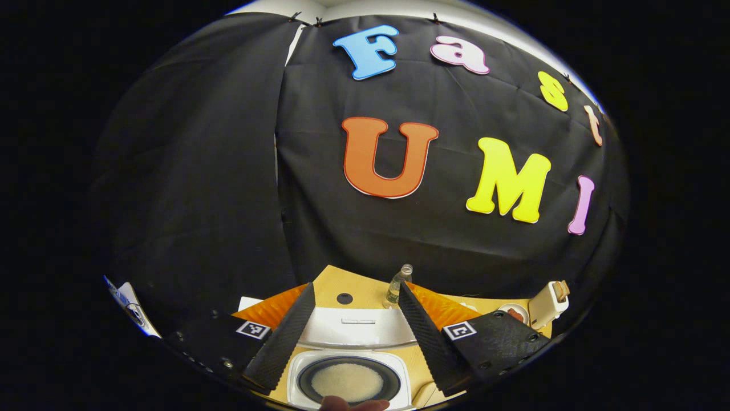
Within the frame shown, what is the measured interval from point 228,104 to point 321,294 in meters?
0.771

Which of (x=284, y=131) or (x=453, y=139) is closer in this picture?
(x=453, y=139)

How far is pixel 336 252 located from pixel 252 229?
34.7 centimetres

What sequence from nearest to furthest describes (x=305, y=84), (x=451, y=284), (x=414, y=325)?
(x=414, y=325), (x=305, y=84), (x=451, y=284)

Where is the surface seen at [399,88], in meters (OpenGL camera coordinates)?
(0.119, 0.453, -0.482)

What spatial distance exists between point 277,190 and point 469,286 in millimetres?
904

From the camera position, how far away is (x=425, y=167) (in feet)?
1.790

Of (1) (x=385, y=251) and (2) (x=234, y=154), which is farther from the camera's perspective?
(1) (x=385, y=251)

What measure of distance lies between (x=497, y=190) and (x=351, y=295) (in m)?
0.625

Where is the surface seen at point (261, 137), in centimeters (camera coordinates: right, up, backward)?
(-36.4, 28.0, -52.8)

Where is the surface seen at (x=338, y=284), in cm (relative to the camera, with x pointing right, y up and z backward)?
(-8.7, -29.8, -56.4)

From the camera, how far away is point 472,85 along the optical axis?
0.396 m

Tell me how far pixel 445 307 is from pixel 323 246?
681mm

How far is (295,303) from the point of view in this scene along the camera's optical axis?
0.334 ft

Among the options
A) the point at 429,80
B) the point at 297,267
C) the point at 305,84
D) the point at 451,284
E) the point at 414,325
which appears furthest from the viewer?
the point at 297,267

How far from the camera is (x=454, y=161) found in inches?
20.17

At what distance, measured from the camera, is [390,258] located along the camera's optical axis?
0.657 m

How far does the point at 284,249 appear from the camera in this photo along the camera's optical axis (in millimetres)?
732

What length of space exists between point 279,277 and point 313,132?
28.33 inches

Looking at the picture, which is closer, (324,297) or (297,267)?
(324,297)

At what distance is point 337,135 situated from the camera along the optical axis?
0.592m

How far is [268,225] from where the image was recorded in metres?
0.642

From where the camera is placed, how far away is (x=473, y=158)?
0.490 metres
